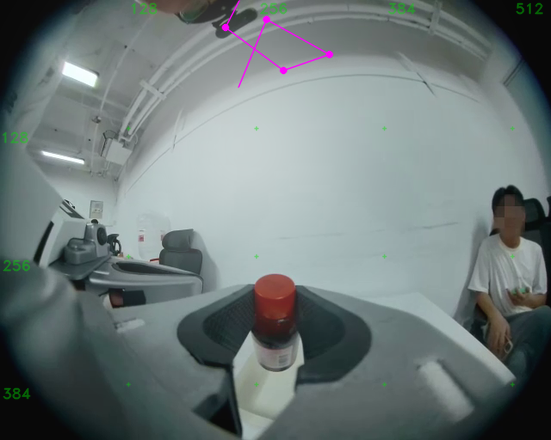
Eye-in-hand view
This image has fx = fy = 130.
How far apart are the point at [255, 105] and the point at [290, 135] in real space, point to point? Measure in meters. Approx. 0.469 m
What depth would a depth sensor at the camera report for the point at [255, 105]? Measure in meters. Approx. 0.808 m
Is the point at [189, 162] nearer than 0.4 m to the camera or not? Nope
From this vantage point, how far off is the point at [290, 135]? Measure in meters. Approx. 0.694 m
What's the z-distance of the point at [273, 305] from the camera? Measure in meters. Approx. 0.092 m
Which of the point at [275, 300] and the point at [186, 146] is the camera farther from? The point at [186, 146]
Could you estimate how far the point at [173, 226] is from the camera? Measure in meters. Approx. 1.011 m
